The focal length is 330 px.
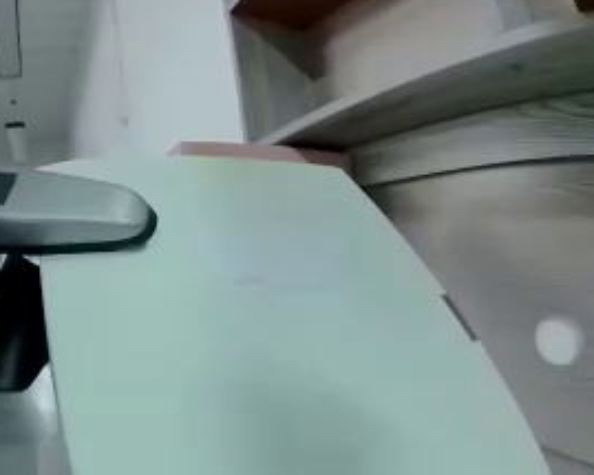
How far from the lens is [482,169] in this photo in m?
0.362

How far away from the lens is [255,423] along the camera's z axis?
94mm

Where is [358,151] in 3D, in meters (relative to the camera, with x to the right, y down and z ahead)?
(0.082, -0.114, 0.469)

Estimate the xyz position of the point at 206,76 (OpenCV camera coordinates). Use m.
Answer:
(-0.203, -0.410, 0.822)

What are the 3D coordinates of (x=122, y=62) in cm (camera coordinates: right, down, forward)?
(-73.2, -85.0, 139.9)

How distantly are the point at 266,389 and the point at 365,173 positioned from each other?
1.315ft

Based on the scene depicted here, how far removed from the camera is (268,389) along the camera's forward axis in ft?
0.337

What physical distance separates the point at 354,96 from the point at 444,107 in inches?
3.55

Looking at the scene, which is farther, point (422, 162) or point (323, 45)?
point (323, 45)

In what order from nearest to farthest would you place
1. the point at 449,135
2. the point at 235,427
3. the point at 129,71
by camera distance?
the point at 235,427 < the point at 449,135 < the point at 129,71

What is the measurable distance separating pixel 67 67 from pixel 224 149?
132.76 inches

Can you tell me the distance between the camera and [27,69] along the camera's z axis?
94.43 inches

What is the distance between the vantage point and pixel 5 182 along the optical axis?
0.372 ft

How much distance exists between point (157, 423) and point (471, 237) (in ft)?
1.242

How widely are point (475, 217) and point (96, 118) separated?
2.363 metres

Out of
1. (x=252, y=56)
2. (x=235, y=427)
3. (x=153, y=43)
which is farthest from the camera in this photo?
(x=153, y=43)

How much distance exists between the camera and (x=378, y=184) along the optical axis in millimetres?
460

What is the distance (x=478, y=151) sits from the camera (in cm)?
35.5

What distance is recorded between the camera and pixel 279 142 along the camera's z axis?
41.5 cm

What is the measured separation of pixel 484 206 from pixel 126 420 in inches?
15.30

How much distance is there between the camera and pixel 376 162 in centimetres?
45.2

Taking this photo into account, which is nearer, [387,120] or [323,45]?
[387,120]
